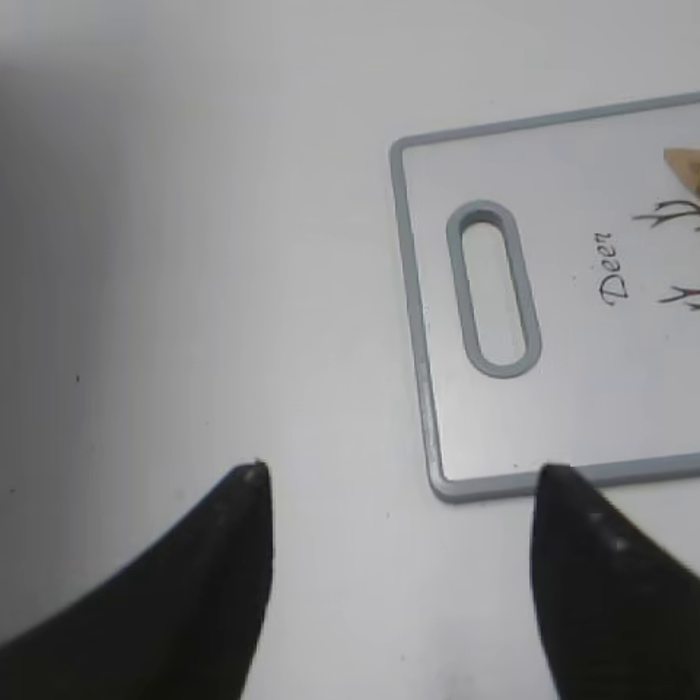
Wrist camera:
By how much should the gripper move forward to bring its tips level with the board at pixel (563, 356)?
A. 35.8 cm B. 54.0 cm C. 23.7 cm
C
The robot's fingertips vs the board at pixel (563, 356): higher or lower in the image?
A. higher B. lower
B
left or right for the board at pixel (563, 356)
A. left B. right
B
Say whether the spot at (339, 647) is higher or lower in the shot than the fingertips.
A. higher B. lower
B
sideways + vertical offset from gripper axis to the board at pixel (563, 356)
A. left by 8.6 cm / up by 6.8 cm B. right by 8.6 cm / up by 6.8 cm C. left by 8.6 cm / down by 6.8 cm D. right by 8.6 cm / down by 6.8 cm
D
